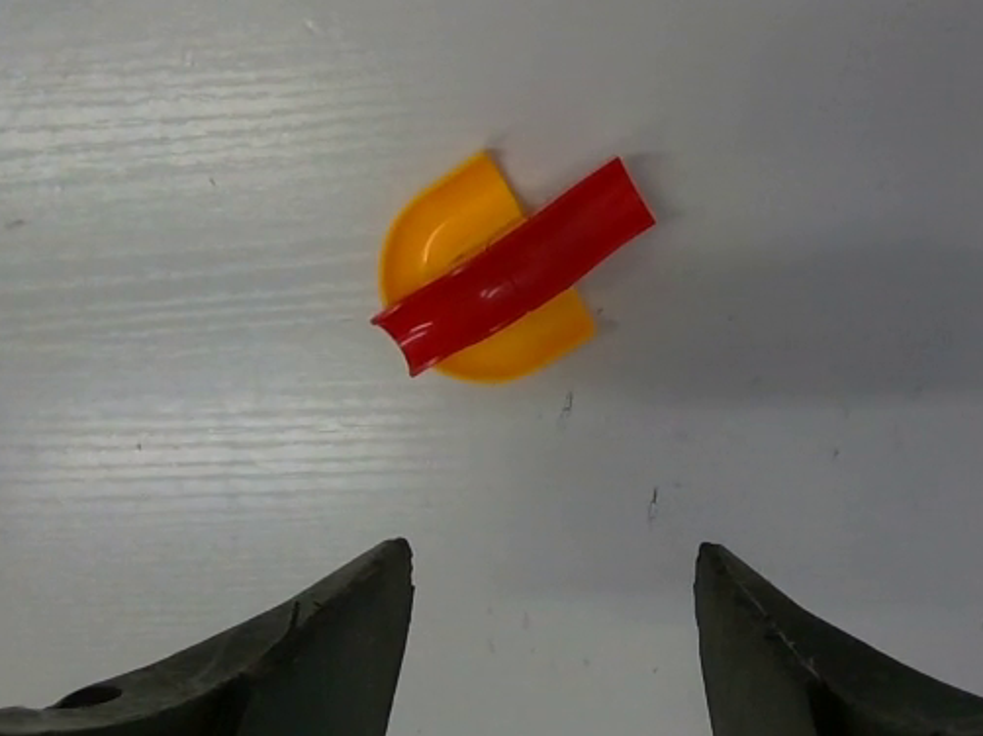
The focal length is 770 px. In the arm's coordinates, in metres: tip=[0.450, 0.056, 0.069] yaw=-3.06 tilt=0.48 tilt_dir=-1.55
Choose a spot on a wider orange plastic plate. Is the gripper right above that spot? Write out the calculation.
Wider orange plastic plate: at (465, 210)
Going straight down, the gripper lands at: (552, 453)
Gap right in the image ≈ -0.018 m
Gap up in the image ≈ 0.061 m
Image right, in the arm's axes = (cos(yaw), sin(yaw)) = (cos(-3.06), sin(-3.06)) = (-0.997, -0.082)
Image up, in the arm's axes = (-sin(yaw), cos(yaw)) = (0.082, -0.997)
Move = gap right × image right + gap up × image up = -0.018 × (-0.997, -0.082) + 0.061 × (0.082, -0.997) = (0.023, -0.059) m
New position = tip + move = (0.450, 0.056) + (0.023, -0.059) = (0.473, -0.003) m
Distance to move = √(0.023² + (-0.059)²) = 0.063 m
Lined up (within 0.02 m)? 0.063 ≥ 0.02, so no
